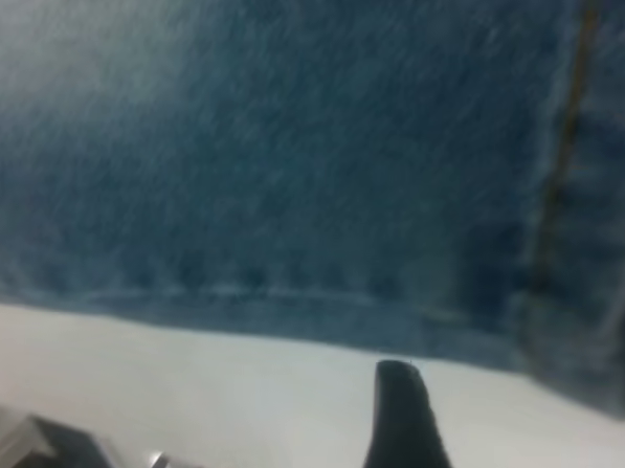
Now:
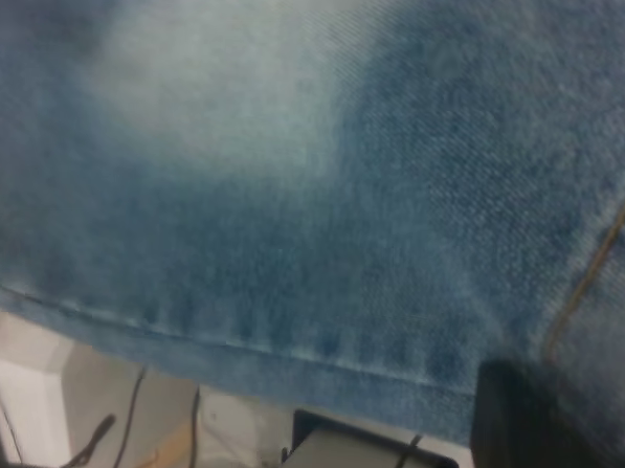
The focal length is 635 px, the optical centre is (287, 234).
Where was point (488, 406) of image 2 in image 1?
on the gripper
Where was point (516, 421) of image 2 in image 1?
on the gripper
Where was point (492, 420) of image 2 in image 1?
on the gripper
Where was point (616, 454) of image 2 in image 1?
on the gripper
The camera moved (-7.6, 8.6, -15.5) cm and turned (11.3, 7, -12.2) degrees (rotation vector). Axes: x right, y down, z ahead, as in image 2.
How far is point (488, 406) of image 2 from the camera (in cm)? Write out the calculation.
Match in image 1: it moves with the camera, so can't triangulate
Depth: about 10.9 cm
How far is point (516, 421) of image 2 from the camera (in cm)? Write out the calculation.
Match in image 1: it moves with the camera, so can't triangulate
Depth: about 9.9 cm
